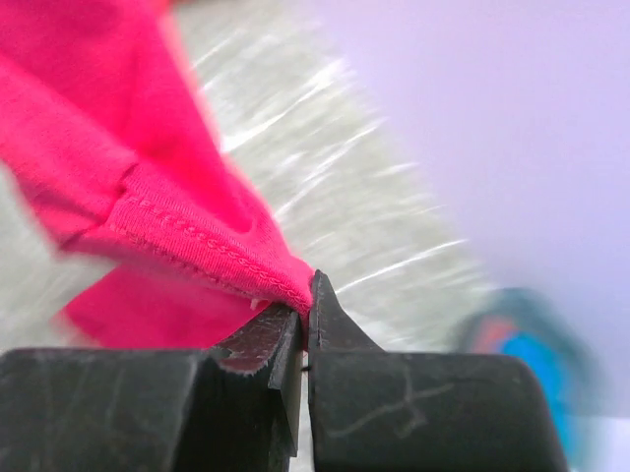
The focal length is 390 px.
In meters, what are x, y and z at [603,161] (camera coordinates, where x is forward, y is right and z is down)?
(0.446, 0.328, -0.085)

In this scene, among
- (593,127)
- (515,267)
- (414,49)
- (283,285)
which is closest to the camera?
(283,285)

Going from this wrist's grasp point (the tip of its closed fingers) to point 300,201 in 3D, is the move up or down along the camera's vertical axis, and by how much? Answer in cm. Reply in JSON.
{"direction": "up", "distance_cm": 6.5}

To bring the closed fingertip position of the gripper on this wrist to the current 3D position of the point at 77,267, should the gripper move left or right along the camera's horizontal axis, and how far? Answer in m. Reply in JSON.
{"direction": "left", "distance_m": 0.249}

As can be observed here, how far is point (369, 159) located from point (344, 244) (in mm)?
159

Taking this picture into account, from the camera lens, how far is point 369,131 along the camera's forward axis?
0.646 meters

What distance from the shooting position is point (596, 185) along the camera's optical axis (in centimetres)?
46.3

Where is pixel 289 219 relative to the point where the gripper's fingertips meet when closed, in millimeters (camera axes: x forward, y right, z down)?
(379, -39, -38)

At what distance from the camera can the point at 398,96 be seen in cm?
59.7

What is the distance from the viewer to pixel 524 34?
442 mm

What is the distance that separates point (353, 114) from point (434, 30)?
17.8 cm

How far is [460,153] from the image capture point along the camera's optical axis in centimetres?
57.0

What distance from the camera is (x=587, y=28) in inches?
15.76

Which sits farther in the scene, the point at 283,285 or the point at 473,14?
the point at 473,14

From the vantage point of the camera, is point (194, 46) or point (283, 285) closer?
point (283, 285)

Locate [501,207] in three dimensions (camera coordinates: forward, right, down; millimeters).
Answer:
(565, 263, -38)

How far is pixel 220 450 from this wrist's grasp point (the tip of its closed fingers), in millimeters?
108

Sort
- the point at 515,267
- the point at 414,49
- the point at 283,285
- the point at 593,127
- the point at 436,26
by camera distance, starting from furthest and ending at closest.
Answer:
the point at 515,267, the point at 414,49, the point at 436,26, the point at 593,127, the point at 283,285

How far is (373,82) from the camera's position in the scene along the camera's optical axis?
0.617m

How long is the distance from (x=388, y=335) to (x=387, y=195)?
220 mm

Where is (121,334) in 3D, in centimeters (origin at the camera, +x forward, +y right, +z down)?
(38.3, -20.0, 10.0)

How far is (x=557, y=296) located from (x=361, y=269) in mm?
297

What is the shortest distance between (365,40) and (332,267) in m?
0.352

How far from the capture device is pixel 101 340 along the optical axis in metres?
0.381

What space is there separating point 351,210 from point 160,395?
1.812 feet

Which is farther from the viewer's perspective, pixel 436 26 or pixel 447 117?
pixel 447 117

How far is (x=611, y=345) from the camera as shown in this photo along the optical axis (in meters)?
0.548
